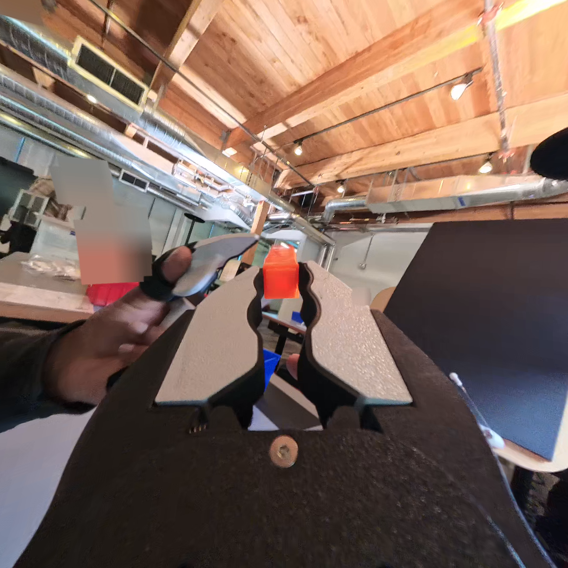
What's the range from the camera to the spot at 553,73, in cm?
Answer:
203.9 cm
What distance separates the spot at 233,311 from the camera, in cm?
Answer:
9.3 cm
What's the depth to the spot at 176,306, in cm?
Answer:
21.7 cm
